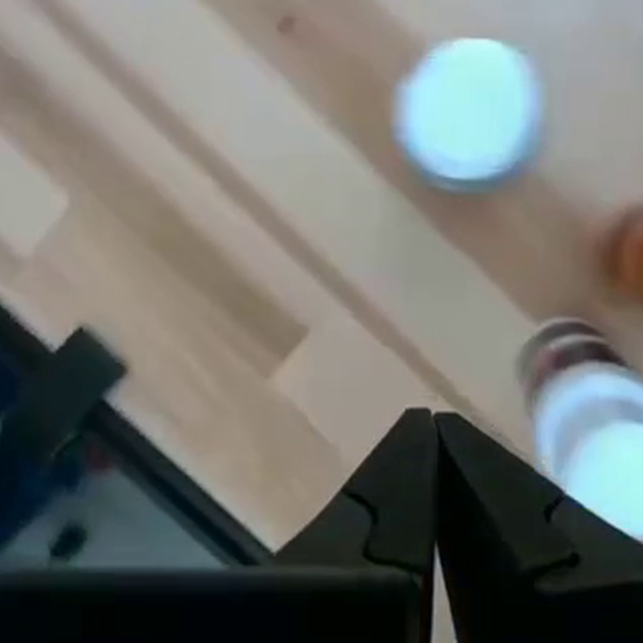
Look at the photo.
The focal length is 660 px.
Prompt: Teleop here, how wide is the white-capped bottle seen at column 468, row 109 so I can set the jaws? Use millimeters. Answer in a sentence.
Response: The span of the white-capped bottle seen at column 468, row 109 from edge to edge is 28 mm.

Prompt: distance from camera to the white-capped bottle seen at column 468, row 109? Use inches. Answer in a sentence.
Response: The distance from the camera to the white-capped bottle seen at column 468, row 109 is 5.0 in.

